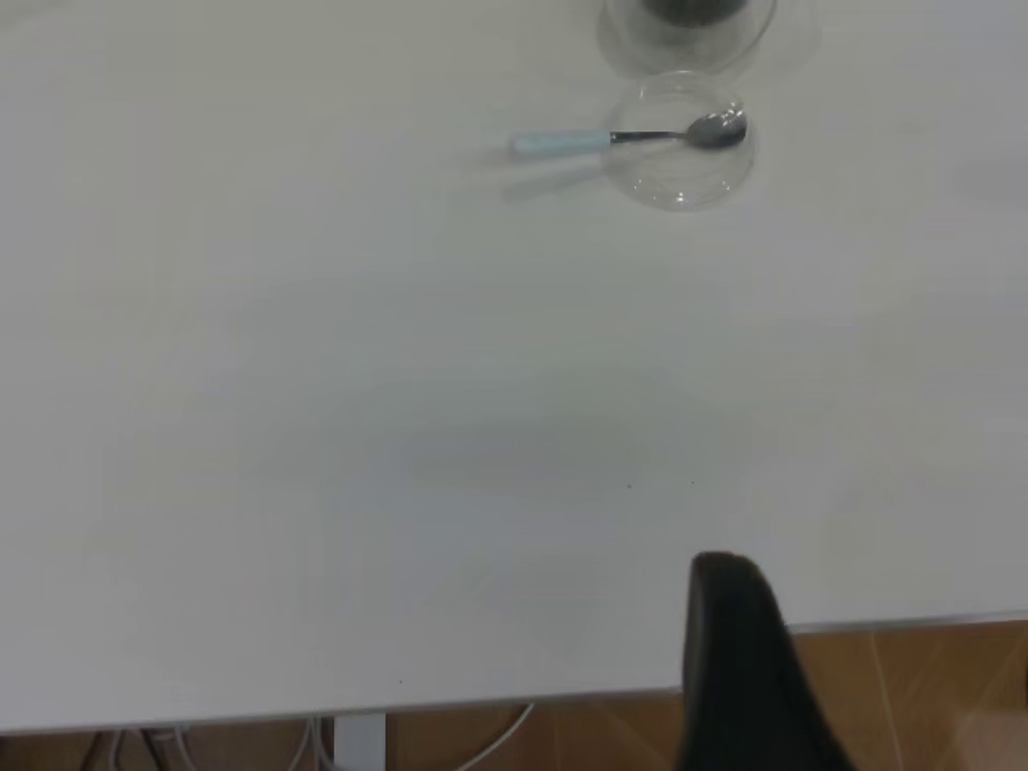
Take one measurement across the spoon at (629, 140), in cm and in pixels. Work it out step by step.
Real size ≈ 13.3 cm
Endpoints: (518, 154), (746, 126)
Size in the image = √((746 - 518)² + (154 - 126)²) = 230 px
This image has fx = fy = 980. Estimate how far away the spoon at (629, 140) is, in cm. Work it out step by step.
Distance from the camera = focal length · real size / size in the image = 980 · 13.3 / 230 = 56.7 cm
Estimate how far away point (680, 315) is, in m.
0.526
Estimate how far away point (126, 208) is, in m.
0.561
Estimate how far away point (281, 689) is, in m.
0.449
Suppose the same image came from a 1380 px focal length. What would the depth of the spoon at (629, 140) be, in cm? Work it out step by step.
Distance from the camera = focal length · real size / size in the image = 1380 · 13.3 / 230 = 79.8 cm
